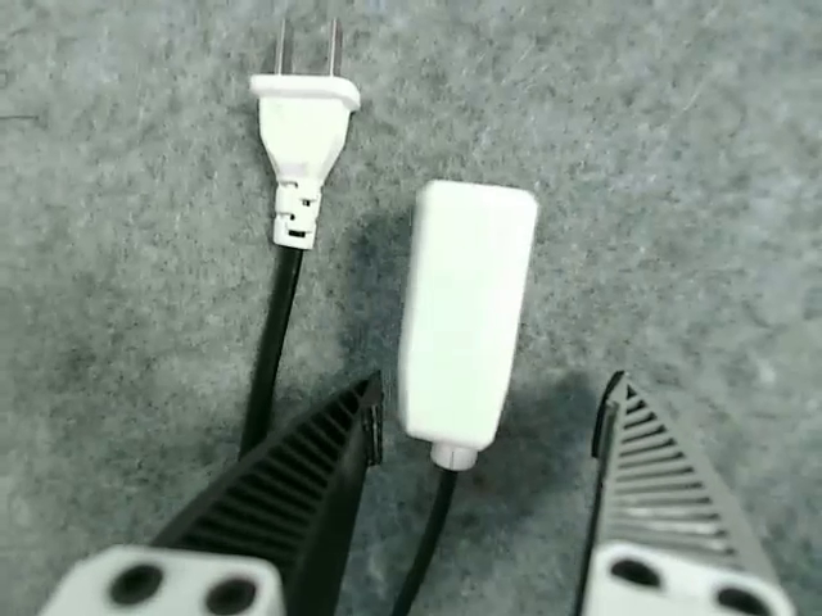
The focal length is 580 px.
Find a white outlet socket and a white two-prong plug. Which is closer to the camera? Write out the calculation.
White outlet socket: at (465, 309), depth ≈ 10.9 cm
White two-prong plug: at (303, 121), depth ≈ 13.5 cm
Depths: 10.9 < 13.5
Closer to the camera: white outlet socket
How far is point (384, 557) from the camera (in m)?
0.13
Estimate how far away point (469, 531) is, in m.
0.13
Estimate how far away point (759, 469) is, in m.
0.12
